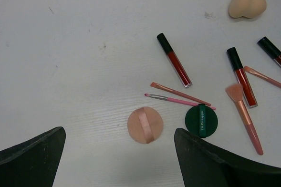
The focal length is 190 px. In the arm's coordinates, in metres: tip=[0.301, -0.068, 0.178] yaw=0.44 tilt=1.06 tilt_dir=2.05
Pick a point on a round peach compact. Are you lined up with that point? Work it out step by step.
Round peach compact: at (145, 125)
Spot straight below the gripper: (130, 138)
Offset right in the picture ≈ 0.024 m
Offset up in the picture ≈ 0.021 m
Picture right, in the arm's axes = (cos(yaw), sin(yaw)) = (cos(0.44), sin(0.44)) = (0.905, 0.426)
Picture up, in the arm's axes = (-sin(yaw), cos(yaw)) = (-0.426, 0.905)
Move = offset right × picture right + offset up × picture up = 0.024 × (0.905, 0.426) + 0.021 × (-0.426, 0.905) = (0.013, 0.029) m
Goal = tip + move = (0.301, -0.068) + (0.013, 0.029) = (0.314, -0.039) m
Distance to move = √(0.013² + 0.029²) = 0.032 m
Lined up (within 0.02 m)? 0.032 ≥ 0.02, so no
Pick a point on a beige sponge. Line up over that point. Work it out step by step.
Beige sponge: at (247, 4)
Spot straight below the gripper: (130, 138)
Offset right in the picture ≈ 0.187 m
Offset up in the picture ≈ 0.206 m
Picture right, in the arm's axes = (cos(yaw), sin(yaw)) = (cos(0.44), sin(0.44)) = (0.905, 0.426)
Picture up, in the arm's axes = (-sin(yaw), cos(yaw)) = (-0.426, 0.905)
Move = offset right × picture right + offset up × picture up = 0.187 × (0.905, 0.426) + 0.206 × (-0.426, 0.905) = (0.081, 0.266) m
Goal = tip + move = (0.301, -0.068) + (0.081, 0.266) = (0.382, 0.198) m
Distance to move = √(0.081² + 0.266²) = 0.278 m
Already lined up (within 0.02 m)? 0.278 ≥ 0.02, so no
